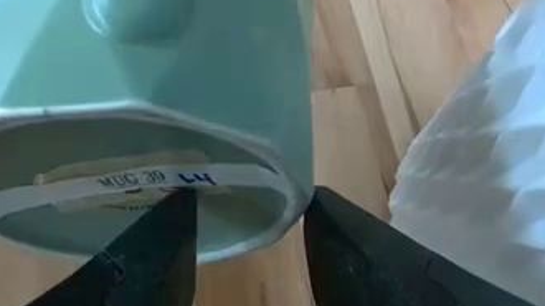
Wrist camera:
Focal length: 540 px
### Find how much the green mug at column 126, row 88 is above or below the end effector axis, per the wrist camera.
up 3.4 cm

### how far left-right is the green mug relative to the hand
left 2.1 cm

